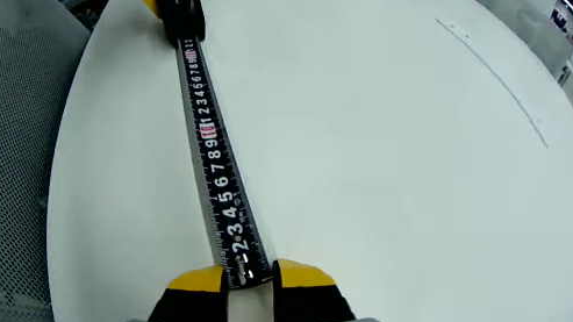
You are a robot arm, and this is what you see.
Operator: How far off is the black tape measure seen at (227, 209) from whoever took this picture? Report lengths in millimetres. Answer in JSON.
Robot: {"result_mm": 134}
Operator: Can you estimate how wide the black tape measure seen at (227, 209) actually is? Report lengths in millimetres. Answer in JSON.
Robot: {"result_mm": 26}
